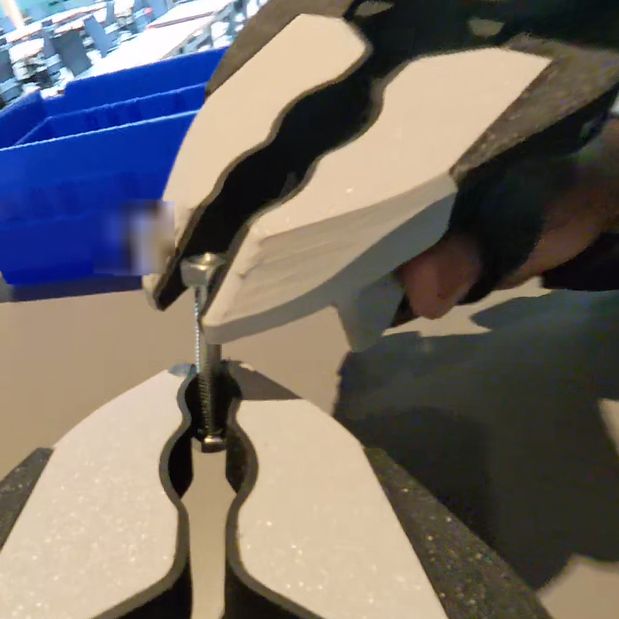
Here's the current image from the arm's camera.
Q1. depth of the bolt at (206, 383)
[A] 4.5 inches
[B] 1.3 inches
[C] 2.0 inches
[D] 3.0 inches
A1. A

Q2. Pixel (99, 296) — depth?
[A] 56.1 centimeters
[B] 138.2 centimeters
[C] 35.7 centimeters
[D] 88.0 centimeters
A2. C

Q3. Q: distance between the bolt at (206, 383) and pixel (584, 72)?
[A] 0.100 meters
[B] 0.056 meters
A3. A

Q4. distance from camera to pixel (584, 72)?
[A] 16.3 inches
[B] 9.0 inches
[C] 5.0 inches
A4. C

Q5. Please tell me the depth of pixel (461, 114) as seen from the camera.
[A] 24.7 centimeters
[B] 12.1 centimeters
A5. B

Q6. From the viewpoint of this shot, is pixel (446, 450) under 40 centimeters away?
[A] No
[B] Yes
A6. B

